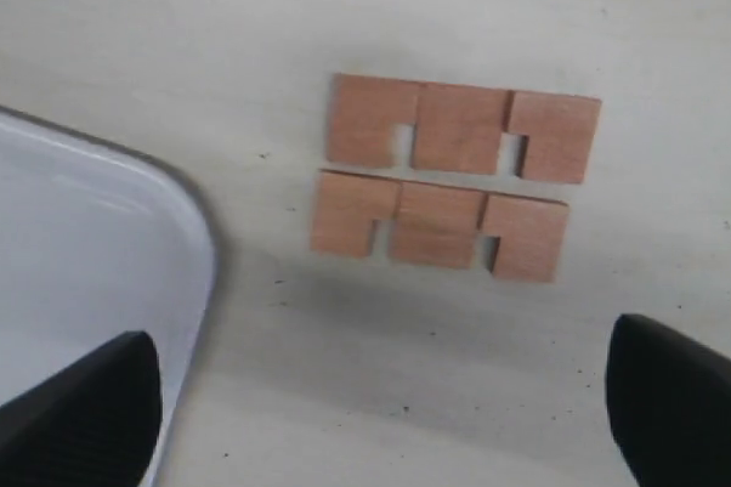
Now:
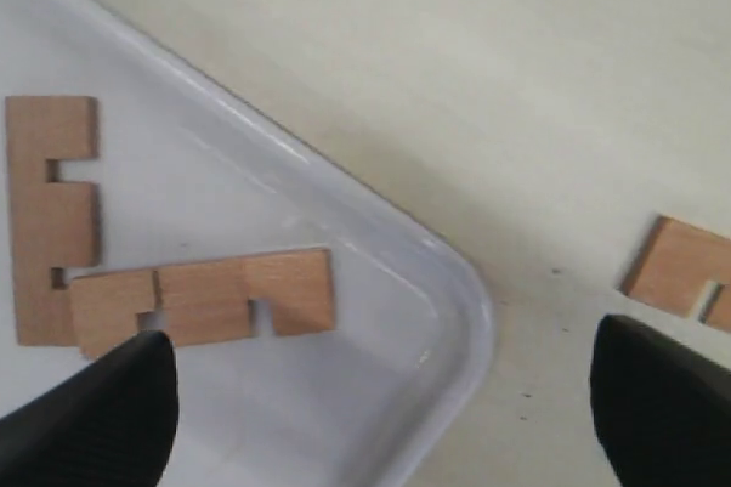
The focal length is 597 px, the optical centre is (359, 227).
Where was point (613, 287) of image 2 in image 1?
[320, 156]
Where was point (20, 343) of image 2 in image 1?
out of view
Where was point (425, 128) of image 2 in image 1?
[79, 51]
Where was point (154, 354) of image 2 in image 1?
on the gripper
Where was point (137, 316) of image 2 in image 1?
out of view
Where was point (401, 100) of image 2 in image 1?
[44, 30]
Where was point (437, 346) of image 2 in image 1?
[171, 264]
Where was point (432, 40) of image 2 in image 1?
out of view
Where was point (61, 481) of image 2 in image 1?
on the gripper
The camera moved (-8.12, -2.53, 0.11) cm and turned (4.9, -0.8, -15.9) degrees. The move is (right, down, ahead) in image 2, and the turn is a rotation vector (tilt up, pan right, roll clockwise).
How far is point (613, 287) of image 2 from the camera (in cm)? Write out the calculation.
Same point in image 1: (320, 156)
Lens distortion: small
Corrected for the turn = (320, 156) rotated by (-4.9, 0.8, 15.9) degrees = (342, 200)
Disparity in x = 342 − 613 = -271 px
Pixels from centre = 342 − 359 = -17 px
Depth = (focal length × move right − pixels from centre × move ahead) / disparity = (597 × (-8.12) − (-17) × 0.11) / (-271) = (-4847.64 − (-1.87)) / (-271) = -4845.77 / (-271) = 17.9 cm
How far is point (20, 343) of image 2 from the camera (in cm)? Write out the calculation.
Same point in image 1: out of view, so can't triangulate
Depth ≈ 18.8 cm
